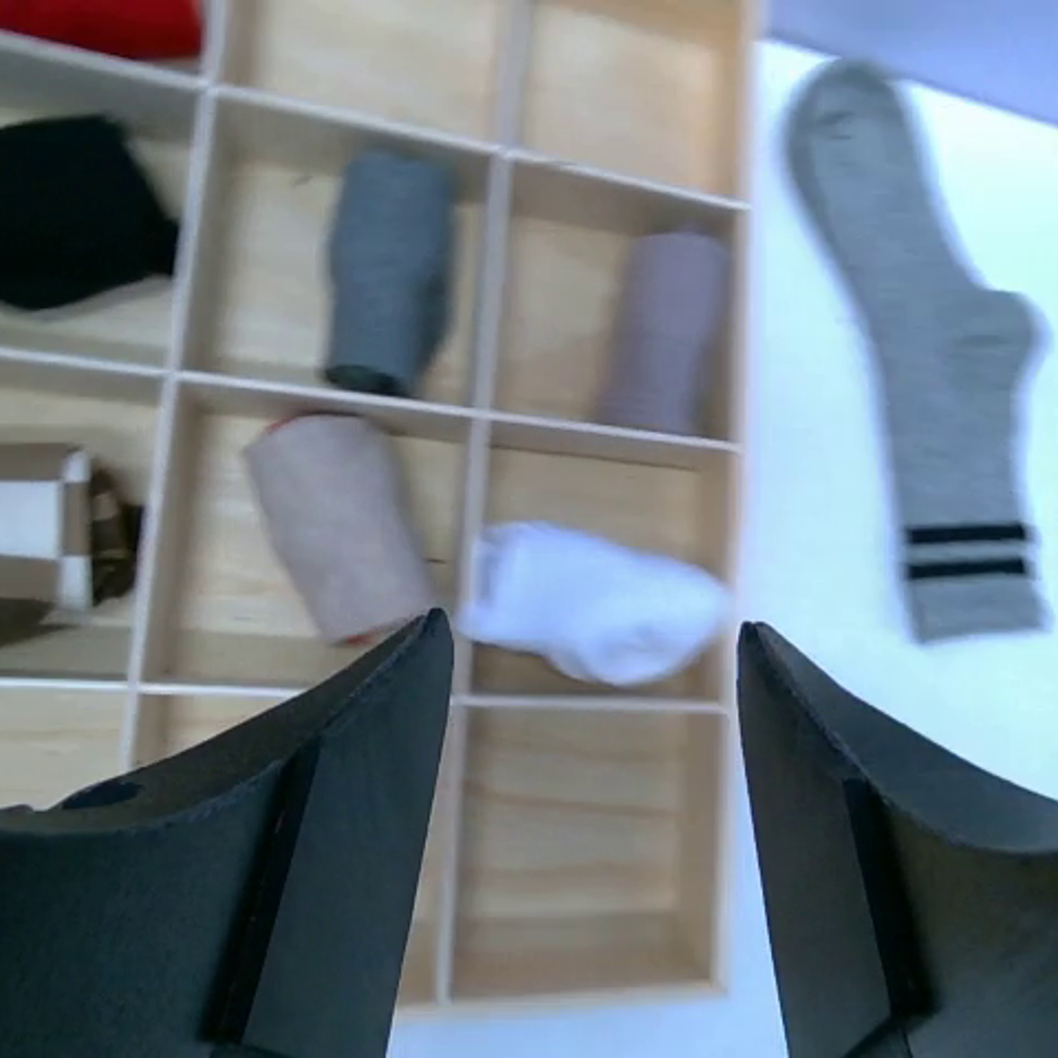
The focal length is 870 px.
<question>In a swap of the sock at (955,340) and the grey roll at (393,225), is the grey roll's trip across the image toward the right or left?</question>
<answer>right</answer>
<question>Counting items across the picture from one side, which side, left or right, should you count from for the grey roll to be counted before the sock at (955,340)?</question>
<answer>left</answer>
